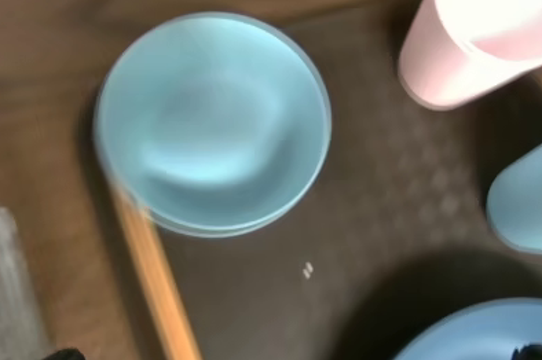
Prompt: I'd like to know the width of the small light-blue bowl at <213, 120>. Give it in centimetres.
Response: roughly 12.1 cm

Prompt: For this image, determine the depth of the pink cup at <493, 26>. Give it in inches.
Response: roughly 10.8 in

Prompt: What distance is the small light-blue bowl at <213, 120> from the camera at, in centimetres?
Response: roughly 28.1 cm

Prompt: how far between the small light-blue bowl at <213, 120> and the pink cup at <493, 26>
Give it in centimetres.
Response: roughly 18.3 cm

